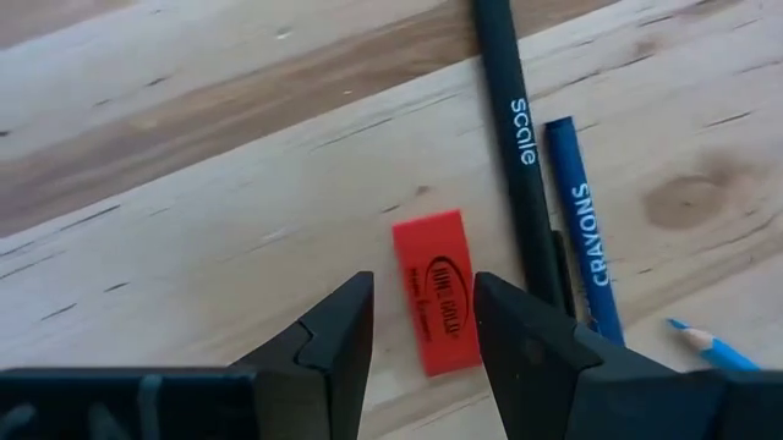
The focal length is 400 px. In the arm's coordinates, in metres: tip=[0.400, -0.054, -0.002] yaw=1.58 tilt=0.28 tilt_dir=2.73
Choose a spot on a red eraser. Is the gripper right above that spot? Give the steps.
Red eraser: at (436, 293)
Where the gripper would land: (427, 288)
Offset right in the picture ≈ 0.003 m
Offset up in the picture ≈ -0.001 m
Picture right, in the arm's axes = (cos(yaw), sin(yaw)) = (cos(1.58), sin(1.58)) = (-0.009, 1.000)
Picture up, in the arm's axes = (-sin(yaw), cos(yaw)) = (-1.000, -0.009)
Move = offset right × picture right + offset up × picture up = 0.003 × (-0.009, 1.000) + (-0.001) × (-1.000, -0.009) = (0.001, 0.003) m
New position = tip + move = (0.400, -0.054) + (0.001, 0.003) = (0.401, -0.051) m
Length of the move = √(0.001² + 0.003²) = 0.003 m
Lined up (within 0.02 m)? 0.003 < 0.02, so yes
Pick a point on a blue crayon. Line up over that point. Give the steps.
Blue crayon: at (581, 232)
Where the gripper would land: (427, 288)
Offset right in the picture ≈ 0.045 m
Offset up in the picture ≈ 0.016 m
Picture right, in the arm's axes = (cos(yaw), sin(yaw)) = (cos(1.58), sin(1.58)) = (-0.009, 1.000)
Picture up, in the arm's axes = (-sin(yaw), cos(yaw)) = (-1.000, -0.009)
Move = offset right × picture right + offset up × picture up = 0.045 × (-0.009, 1.000) + 0.016 × (-1.000, -0.009) = (-0.016, 0.045) m
New position = tip + move = (0.400, -0.054) + (-0.016, 0.045) = (0.384, -0.009) m
Length of the move = √((-0.016)² + 0.045²) = 0.048 m
Lined up already (within 0.02 m)? 0.048 ≥ 0.02, so no
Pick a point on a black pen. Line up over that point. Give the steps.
Black pen: at (514, 146)
Where the gripper would land: (427, 288)
Offset right in the picture ≈ 0.024 m
Offset up in the picture ≈ 0.041 m
Picture right, in the arm's axes = (cos(yaw), sin(yaw)) = (cos(1.58), sin(1.58)) = (-0.009, 1.000)
Picture up, in the arm's axes = (-sin(yaw), cos(yaw)) = (-1.000, -0.009)
Move = offset right × picture right + offset up × picture up = 0.024 × (-0.009, 1.000) + 0.041 × (-1.000, -0.009) = (-0.041, 0.024) m
New position = tip + move = (0.400, -0.054) + (-0.041, 0.024) = (0.359, -0.030) m
Length of the move = √((-0.041)² + 0.024²) = 0.048 m
Lined up already (within 0.02 m)? 0.048 ≥ 0.02, so no
